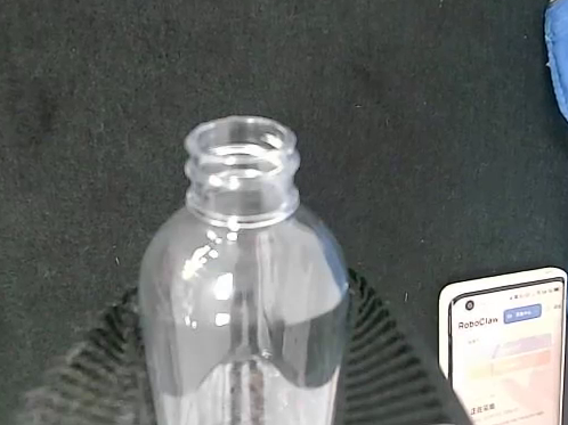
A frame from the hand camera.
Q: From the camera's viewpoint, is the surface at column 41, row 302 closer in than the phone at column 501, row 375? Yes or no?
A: yes
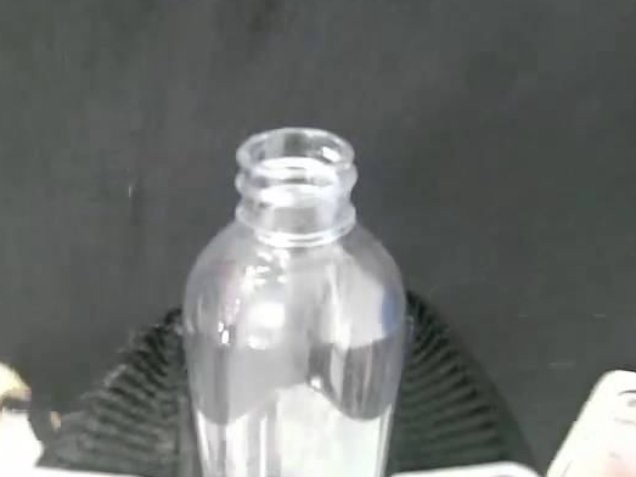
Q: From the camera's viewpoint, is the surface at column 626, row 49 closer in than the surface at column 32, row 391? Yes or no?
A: yes
